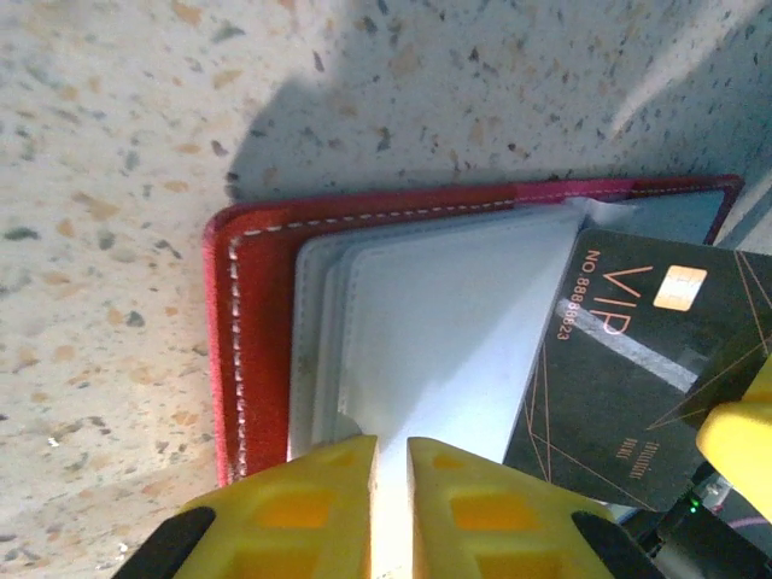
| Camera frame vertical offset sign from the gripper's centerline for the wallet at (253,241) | Up |
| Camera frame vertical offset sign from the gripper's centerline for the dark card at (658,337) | Up |
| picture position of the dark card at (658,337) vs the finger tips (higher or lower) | Higher |
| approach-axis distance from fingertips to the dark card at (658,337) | 3.1 cm |
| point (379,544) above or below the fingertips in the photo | Below |
